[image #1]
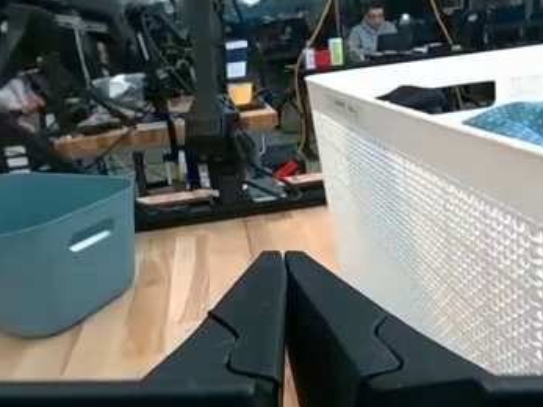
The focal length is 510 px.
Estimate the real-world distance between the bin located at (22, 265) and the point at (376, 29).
384.1 cm
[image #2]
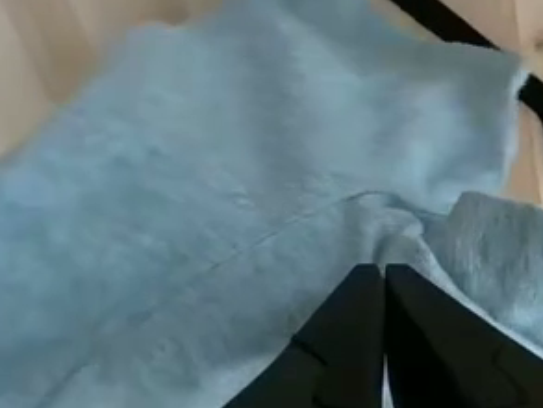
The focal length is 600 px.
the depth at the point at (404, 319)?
8.4 cm
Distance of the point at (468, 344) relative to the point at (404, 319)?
1.3 cm
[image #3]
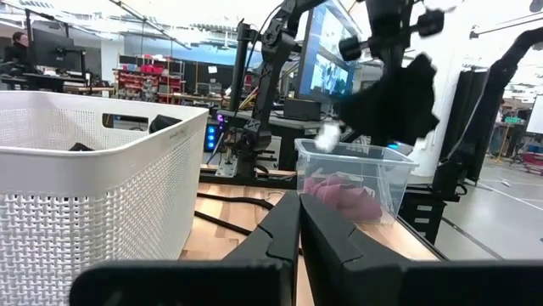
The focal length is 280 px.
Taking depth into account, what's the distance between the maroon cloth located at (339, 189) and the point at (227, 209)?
24.4 cm
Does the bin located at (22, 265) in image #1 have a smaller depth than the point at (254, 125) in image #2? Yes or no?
No
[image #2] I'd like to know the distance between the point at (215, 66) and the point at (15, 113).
9.1 cm
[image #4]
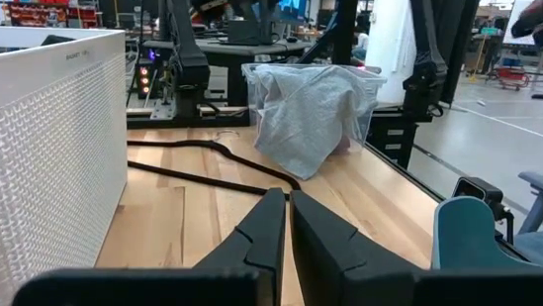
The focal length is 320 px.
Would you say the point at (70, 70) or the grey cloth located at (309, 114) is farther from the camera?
The grey cloth located at (309, 114)
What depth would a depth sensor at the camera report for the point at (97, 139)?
30.5 cm
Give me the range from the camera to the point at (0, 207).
15.4 cm
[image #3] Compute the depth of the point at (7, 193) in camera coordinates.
14.4 cm
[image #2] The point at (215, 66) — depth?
23.8 cm
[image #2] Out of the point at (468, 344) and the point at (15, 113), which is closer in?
The point at (468, 344)
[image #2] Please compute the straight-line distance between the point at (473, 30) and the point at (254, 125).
10.3 cm
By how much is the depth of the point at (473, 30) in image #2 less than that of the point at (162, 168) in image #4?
26.3 cm
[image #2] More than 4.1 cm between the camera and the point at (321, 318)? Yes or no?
Yes
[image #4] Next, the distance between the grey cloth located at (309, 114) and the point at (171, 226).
30.7 cm
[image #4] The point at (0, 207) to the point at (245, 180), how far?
36.9 cm
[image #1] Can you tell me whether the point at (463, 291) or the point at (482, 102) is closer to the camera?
The point at (463, 291)
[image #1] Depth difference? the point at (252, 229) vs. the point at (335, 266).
13.1 cm
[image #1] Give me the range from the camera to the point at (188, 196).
83.0 cm
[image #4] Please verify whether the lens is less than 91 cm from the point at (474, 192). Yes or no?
Yes
